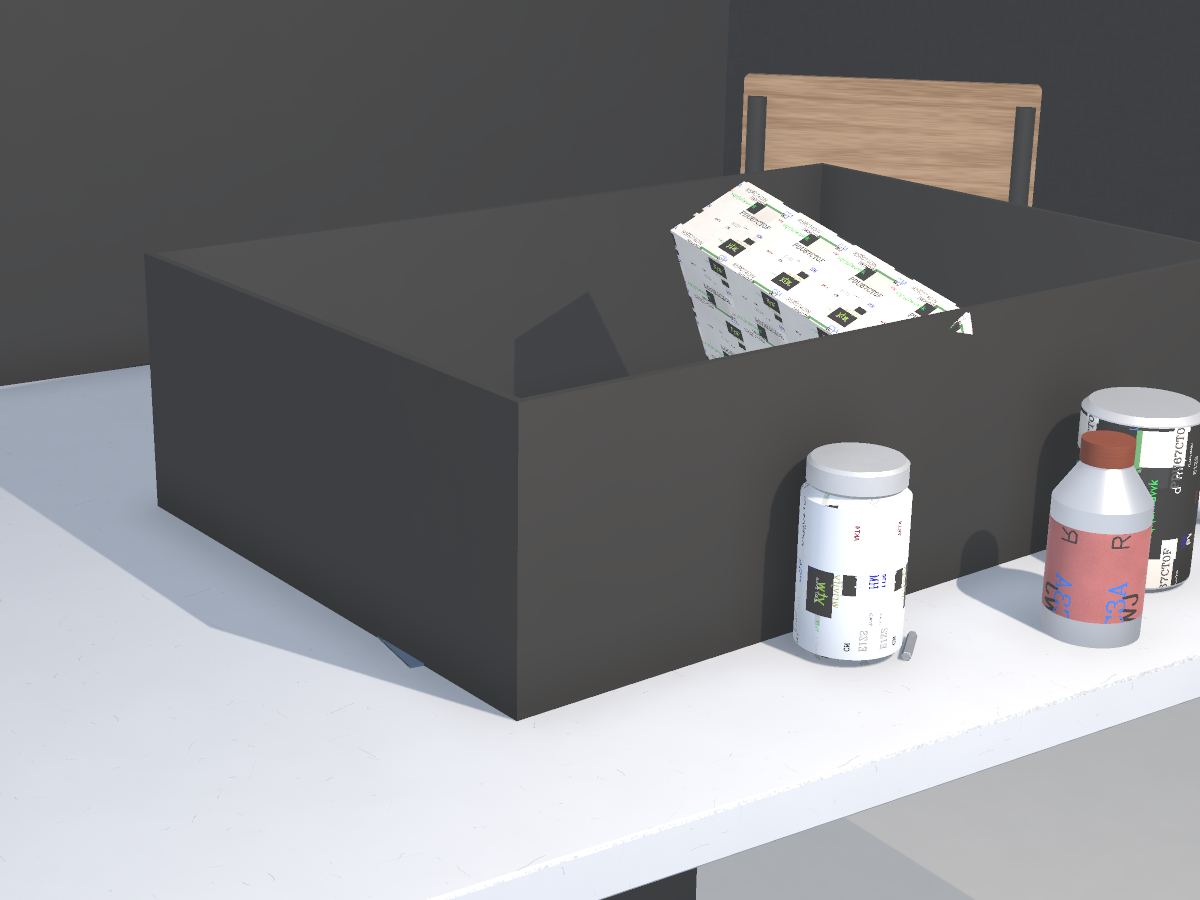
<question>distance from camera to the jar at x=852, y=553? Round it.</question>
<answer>About 42 in.</answer>
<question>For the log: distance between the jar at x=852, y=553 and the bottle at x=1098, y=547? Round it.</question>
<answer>I'd say 6 in.</answer>
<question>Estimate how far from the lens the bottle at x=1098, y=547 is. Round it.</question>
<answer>Roughly 43 in.</answer>
